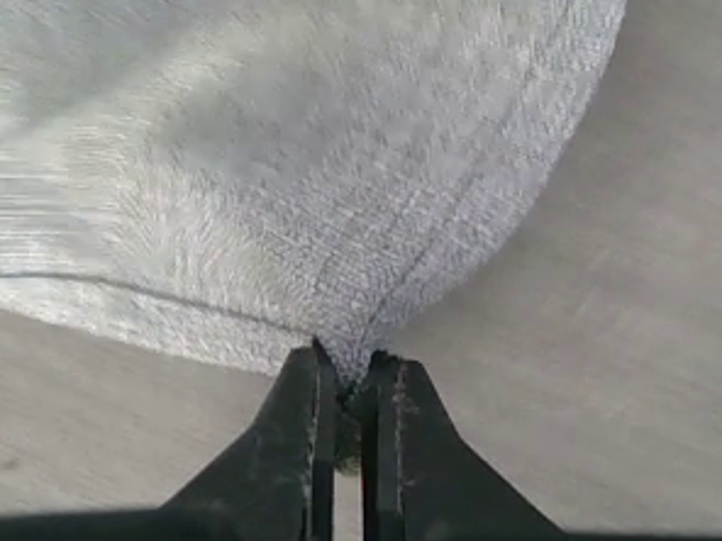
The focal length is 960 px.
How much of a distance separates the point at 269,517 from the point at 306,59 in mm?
76

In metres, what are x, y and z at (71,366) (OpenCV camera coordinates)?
(-0.055, 0.018, 0.183)

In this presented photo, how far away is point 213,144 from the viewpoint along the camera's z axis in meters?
0.143

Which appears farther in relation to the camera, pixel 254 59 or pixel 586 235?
pixel 586 235

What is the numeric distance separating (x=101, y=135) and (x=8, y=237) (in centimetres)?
2.5

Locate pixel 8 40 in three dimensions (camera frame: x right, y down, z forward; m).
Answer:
(-0.052, -0.034, 0.140)

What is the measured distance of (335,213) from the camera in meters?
0.146

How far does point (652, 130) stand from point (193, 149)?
7.7 cm

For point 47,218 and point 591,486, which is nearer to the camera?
point 47,218

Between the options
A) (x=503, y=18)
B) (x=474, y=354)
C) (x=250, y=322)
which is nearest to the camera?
(x=503, y=18)

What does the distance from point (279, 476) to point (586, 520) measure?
0.373 feet

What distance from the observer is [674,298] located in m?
0.173

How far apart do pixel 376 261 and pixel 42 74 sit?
0.189ft

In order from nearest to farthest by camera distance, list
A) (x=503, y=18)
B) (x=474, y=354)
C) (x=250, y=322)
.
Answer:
(x=503, y=18) → (x=250, y=322) → (x=474, y=354)

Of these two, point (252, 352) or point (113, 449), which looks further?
point (113, 449)

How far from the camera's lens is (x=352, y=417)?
0.456 feet

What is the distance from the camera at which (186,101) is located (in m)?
0.142

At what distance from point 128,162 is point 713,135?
3.83 inches

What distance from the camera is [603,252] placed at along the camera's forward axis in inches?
6.69

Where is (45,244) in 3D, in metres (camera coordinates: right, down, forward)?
(-0.051, -0.004, 0.155)

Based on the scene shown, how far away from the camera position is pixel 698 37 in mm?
156

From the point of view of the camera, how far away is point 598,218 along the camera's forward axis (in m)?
0.168

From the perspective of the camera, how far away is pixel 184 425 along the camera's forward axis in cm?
18.6
